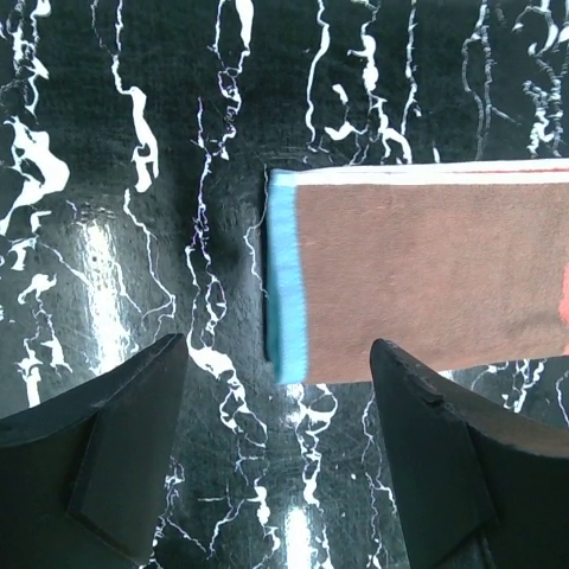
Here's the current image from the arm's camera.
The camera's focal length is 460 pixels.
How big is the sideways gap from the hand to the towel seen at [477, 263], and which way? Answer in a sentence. It's 0.123 m to the right.
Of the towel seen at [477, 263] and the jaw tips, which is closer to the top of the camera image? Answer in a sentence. The towel seen at [477, 263] is nearer the top of the camera image than the jaw tips.
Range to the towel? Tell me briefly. Depth: 0.292 m.
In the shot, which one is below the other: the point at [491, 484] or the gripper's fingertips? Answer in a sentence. In the shot, the point at [491, 484] is below the gripper's fingertips.
